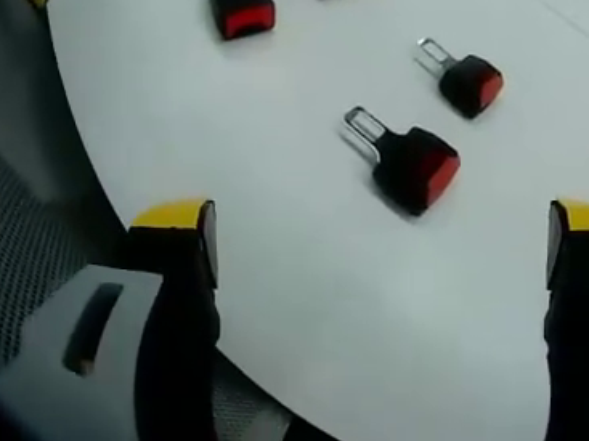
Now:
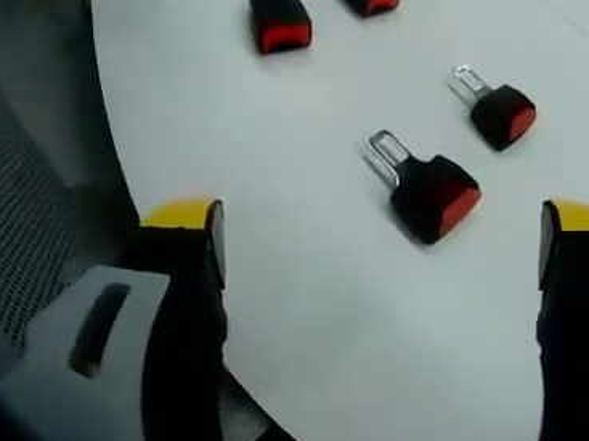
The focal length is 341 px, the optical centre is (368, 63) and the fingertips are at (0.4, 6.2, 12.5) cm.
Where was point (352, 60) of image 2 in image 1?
[316, 39]
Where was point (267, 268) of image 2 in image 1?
[256, 256]
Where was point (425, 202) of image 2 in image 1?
[407, 174]
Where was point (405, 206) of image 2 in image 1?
[388, 180]
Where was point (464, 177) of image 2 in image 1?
[443, 147]
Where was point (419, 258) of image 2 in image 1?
[407, 230]
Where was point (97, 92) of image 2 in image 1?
[59, 93]
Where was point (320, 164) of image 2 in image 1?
[297, 146]
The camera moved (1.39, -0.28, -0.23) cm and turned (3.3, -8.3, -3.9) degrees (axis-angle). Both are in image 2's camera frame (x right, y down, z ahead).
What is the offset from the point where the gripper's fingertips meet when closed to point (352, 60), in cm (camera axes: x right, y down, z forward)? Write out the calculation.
In image 1: (316, 39)
Lens distortion: small
Without the rotation = (316, 39) rotated by (-3.3, 8.3, 3.9) degrees = (367, 57)
Shift in x = 367 − 352 = 15 px
Pixels from centre = 367 − 368 = -1 px
Depth = (focal length × move right − pixels from centre × move ahead) ÷ shift = (341 × 1.39 − (-1) × (-0.23)) ÷ 15 = (473.99 − 0.23) ÷ 15 = 473.76 ÷ 15 = 31.6 cm
Right of the camera = (x − centre x) × depth ÷ focal length = (352 − 368) × 31.6 ÷ 341 = -1.5 cm
Down from the camera = (y − centre y) × depth ÷ focal length = (60 − 63) × 31.6 ÷ 341 = -0.3 cm
Offset = (right, down, depth) − fingertips = (-1.5, -0.3, 31.6) − (0.4, 6.2, 12.5) = (-1.9, -6.5, 19.1) cm
Between the fingers? no
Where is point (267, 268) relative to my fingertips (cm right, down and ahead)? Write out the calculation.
In image 1: (256, 256)
Lens distortion: large, but it mostly cancels out here
Without the rotation = (256, 256) rotated by (-3.3, 8.3, 3.9) degrees = (293, 268)
Shift in x = 293 − 267 = 26 px
Pixels from centre = 293 − 368 = -75 px
Depth = (focal length × move right − pixels from centre × move ahead) ÷ shift = (341 × 1.39 − (-75) × (-0.23)) ÷ 26 = (473.99 − 17.25) ÷ 26 = 456.74 ÷ 26 = 17.6 cm
Right of the camera ≈ -6.3 cm
Down from the camera ≈ 12.7 cm
Offset = (right, down, depth) − fingertips = (-6.3, 12.7, 17.6) − (0.4, 6.2, 12.5) = (-6.7, 6.5, 5.1) cm
Between the fingers? no
